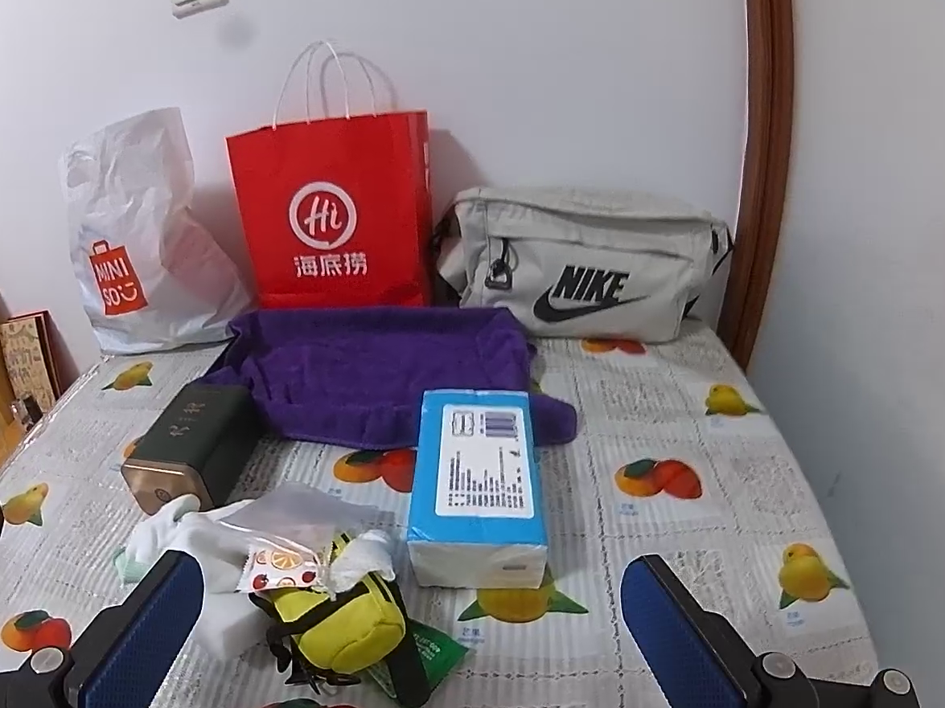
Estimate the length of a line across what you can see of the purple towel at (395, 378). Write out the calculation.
Actual size ~ 34.8 cm
Endpoints: (200, 382), (532, 376)
Size in the image = sqrt((532 - 200)**2 + (382 - 376)**2) = 332 px
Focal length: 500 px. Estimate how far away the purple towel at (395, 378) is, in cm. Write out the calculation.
Depth = focal length * actual size / size in the image = 500 * 34.8 / 332 = 52.4 cm
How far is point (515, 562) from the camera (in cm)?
30.5
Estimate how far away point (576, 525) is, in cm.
36.5
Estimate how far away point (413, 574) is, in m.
0.341
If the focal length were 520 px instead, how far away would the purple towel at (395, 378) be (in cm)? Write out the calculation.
Depth = focal length * actual size / size in the image = 520 * 34.8 / 332 = 54.5 cm
